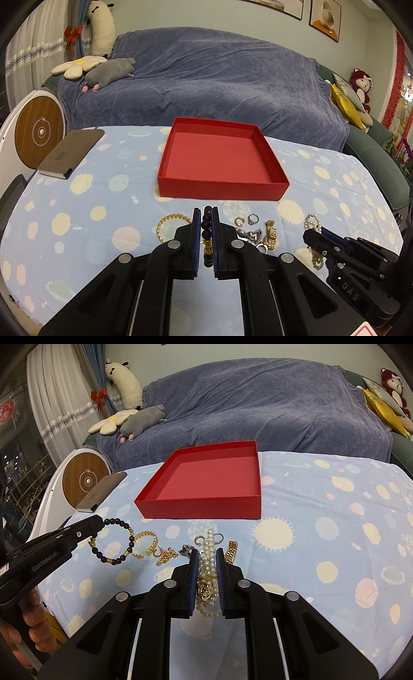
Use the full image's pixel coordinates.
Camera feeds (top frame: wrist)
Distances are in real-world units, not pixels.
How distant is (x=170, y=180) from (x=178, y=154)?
135mm

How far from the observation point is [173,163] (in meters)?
0.35

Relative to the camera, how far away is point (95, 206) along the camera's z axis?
0.24 metres

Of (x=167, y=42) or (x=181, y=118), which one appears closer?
(x=181, y=118)

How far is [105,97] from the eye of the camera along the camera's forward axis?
755mm

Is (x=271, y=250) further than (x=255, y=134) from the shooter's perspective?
No

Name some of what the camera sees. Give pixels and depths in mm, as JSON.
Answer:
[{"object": "blue-grey velvety throw", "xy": [206, 77], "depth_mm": 1024}]

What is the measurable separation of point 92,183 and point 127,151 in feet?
0.41

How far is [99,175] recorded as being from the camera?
0.976 feet

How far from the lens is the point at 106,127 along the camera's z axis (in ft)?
1.49

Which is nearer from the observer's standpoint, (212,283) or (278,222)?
(212,283)

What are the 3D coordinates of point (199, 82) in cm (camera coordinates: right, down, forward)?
(-5.0, -60.8, 94.2)

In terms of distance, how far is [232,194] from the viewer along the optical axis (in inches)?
11.10

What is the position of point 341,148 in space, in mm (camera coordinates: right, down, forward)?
(1075, -201, 935)

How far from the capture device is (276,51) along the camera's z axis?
1064mm

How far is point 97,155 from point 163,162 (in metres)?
0.21

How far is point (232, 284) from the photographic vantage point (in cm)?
18.2

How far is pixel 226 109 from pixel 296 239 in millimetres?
766
